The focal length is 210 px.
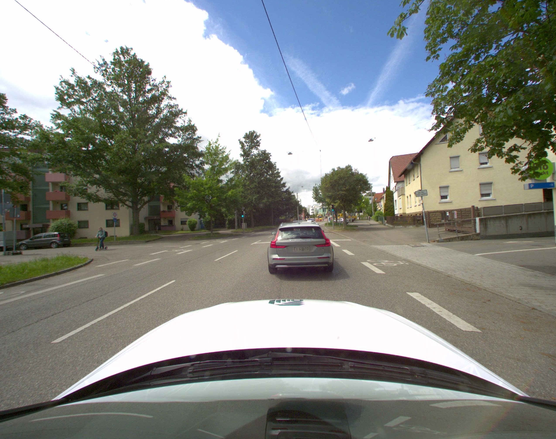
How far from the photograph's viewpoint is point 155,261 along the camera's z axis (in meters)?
9.75

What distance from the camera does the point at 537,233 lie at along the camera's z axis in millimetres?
12537

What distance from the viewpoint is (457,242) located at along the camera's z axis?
35.4 ft

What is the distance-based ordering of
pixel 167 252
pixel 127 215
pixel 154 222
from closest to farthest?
pixel 167 252 → pixel 127 215 → pixel 154 222

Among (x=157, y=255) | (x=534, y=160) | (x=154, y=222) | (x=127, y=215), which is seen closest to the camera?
(x=534, y=160)

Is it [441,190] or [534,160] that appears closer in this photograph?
[534,160]

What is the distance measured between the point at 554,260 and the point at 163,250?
1814 centimetres

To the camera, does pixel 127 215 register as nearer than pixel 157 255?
No

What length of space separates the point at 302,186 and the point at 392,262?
144 ft

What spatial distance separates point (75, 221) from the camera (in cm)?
3292

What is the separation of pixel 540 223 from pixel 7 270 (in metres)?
26.0

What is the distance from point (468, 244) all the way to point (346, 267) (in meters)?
7.72

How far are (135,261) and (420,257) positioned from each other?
486 inches

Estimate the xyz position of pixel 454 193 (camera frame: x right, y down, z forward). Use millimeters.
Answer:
(17841, -2597, 20907)

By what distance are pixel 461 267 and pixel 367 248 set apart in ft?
14.7

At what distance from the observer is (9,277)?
681 cm

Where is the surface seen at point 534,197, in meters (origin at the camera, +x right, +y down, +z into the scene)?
(23.31, -1.96, 18.61)

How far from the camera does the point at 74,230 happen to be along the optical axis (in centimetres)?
3087

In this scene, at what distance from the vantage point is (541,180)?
30.0 feet

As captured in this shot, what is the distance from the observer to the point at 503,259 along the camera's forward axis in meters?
6.84

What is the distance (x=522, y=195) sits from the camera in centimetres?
1894

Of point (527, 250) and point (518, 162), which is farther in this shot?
point (527, 250)

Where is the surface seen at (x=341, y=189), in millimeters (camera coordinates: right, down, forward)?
(6874, -3227, 22721)
